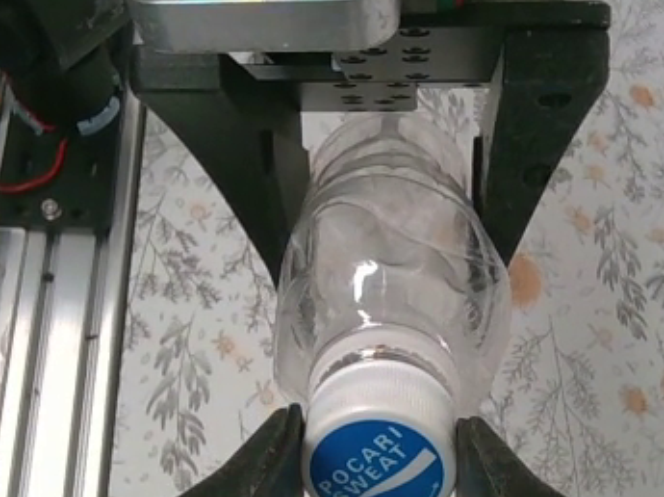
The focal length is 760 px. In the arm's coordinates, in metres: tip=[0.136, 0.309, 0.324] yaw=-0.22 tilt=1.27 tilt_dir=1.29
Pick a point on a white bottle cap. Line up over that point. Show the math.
White bottle cap: at (380, 418)
Where the gripper would land: (381, 431)
Offset right in the image ≈ -0.003 m
Offset up in the image ≈ -0.002 m
Image right, in the arm's axes = (cos(yaw), sin(yaw)) = (cos(-0.22), sin(-0.22)) = (0.976, -0.218)
Image up, in the arm's axes = (-sin(yaw), cos(yaw)) = (0.218, 0.976)
Move = offset right × image right + offset up × image up = -0.003 × (0.976, -0.218) + (-0.002) × (0.218, 0.976) = (-0.003, -0.001) m
New position = tip + move = (0.136, 0.309) + (-0.003, -0.001) = (0.133, 0.308) m
Length of the move = √((-0.003)² + (-0.001)²) = 0.003 m
Lined up to begin with (within 0.02 m)? 0.003 < 0.02, so yes
